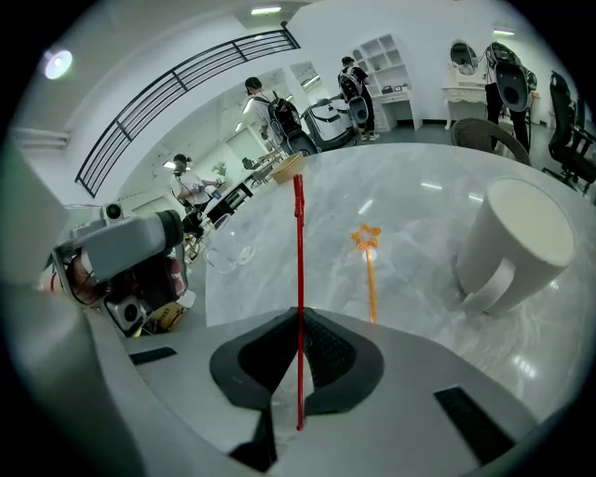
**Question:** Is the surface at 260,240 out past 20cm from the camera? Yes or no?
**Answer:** Yes

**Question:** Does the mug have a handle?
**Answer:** Yes, it does

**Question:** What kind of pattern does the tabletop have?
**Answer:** Grey marble-like veining

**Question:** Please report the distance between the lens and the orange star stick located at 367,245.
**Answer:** Around 18.6cm

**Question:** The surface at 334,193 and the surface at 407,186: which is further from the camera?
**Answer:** The surface at 334,193

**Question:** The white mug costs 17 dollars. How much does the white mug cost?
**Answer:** The white mug costs 17 dollars.

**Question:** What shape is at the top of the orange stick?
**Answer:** A star

